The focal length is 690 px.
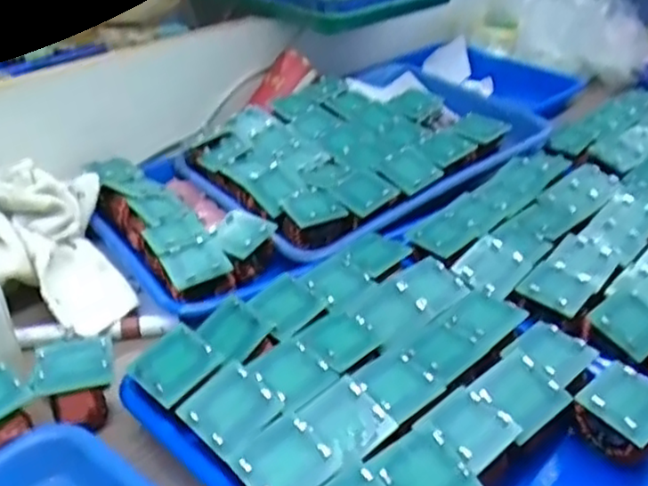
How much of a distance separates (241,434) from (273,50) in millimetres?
576

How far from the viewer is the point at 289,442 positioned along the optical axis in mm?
376

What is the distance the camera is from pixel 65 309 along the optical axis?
517 mm

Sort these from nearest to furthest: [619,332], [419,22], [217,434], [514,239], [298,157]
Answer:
[217,434] < [619,332] < [514,239] < [298,157] < [419,22]

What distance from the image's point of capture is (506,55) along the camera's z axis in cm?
119.3

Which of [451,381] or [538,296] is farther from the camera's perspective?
[538,296]

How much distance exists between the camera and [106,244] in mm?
597

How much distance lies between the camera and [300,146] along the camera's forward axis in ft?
2.33

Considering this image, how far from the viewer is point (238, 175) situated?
665 millimetres

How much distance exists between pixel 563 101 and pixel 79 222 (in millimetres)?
782

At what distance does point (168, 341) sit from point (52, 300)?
128mm

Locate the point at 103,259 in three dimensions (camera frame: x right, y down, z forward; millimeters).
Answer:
(-184, 14, 575)

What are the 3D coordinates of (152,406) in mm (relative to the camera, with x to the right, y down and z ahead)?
(-104, 99, 418)

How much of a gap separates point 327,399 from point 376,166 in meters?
0.30

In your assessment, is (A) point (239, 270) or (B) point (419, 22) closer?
(A) point (239, 270)

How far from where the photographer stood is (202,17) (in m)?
0.97

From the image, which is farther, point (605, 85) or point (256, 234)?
point (605, 85)

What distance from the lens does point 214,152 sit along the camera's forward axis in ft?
2.32

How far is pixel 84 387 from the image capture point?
16.75 inches

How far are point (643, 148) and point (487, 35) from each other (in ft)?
1.66

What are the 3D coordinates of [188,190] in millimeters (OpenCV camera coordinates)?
(-142, -55, 717)

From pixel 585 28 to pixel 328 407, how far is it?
1.03 m

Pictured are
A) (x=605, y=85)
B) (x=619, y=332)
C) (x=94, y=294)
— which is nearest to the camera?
(x=619, y=332)
